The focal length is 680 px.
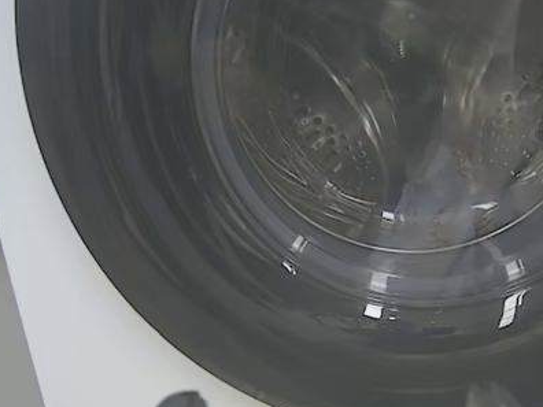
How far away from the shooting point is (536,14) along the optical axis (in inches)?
15.82

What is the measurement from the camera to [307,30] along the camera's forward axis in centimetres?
44.4

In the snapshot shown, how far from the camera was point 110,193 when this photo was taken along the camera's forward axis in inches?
17.09

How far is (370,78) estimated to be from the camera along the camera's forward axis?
44.9 centimetres

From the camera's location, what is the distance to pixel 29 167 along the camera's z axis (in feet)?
1.550

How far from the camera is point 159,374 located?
0.520 m

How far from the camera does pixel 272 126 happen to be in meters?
0.466

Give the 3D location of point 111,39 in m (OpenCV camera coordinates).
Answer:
(-0.090, -0.093, 0.413)

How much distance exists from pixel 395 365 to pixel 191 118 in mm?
213

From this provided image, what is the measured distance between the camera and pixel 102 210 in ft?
1.436

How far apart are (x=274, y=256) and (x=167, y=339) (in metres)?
0.094

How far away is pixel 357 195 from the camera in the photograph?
1.556 ft

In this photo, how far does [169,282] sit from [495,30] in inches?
10.39

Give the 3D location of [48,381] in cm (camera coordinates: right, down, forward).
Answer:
(-17.5, 14.2, 53.8)

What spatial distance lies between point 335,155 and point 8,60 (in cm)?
21.3

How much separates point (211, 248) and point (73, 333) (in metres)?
0.144

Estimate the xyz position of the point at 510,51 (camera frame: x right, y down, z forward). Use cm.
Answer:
(15.0, -9.5, 41.7)

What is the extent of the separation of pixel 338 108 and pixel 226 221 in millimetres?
106
